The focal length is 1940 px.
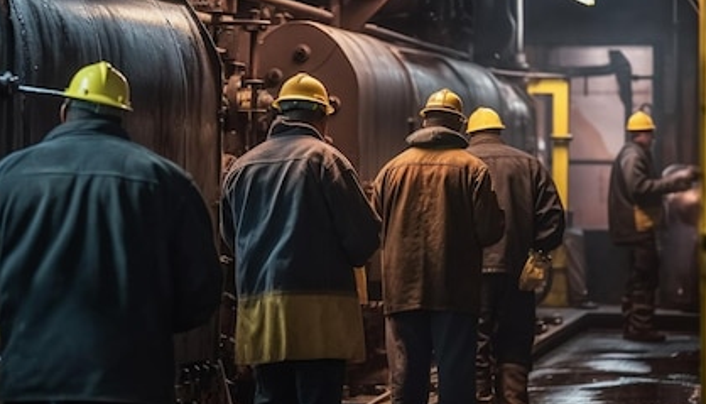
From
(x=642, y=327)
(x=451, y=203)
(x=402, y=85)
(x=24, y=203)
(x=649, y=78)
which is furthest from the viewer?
(x=649, y=78)

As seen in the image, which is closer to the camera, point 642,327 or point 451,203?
point 451,203

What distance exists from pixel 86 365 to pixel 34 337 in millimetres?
225

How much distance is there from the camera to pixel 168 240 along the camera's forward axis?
721cm

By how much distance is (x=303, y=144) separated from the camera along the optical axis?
949 centimetres

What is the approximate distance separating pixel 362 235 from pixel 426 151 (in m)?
2.04

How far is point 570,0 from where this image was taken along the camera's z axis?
1036 inches

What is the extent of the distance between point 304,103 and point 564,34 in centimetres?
1676

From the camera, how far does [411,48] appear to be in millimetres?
18116

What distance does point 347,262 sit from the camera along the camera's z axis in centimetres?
939

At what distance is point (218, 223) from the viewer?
11201 mm

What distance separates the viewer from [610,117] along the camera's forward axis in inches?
1030

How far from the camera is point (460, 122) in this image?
39.0 ft

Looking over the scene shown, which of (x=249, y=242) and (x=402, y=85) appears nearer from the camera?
(x=249, y=242)

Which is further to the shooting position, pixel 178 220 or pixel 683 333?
pixel 683 333

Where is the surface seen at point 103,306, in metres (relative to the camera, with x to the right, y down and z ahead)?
(-0.90, 0.38, 7.02)

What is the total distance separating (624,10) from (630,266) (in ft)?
22.4

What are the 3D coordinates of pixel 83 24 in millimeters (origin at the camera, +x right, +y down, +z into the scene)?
(-1266, -834, 9092)

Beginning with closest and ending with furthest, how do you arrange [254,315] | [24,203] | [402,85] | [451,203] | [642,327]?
[24,203]
[254,315]
[451,203]
[402,85]
[642,327]

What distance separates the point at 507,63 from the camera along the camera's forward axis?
919 inches

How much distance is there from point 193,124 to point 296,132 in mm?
1035

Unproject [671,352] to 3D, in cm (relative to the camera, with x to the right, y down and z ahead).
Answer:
(316, 149, 1935)

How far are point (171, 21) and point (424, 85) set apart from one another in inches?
247
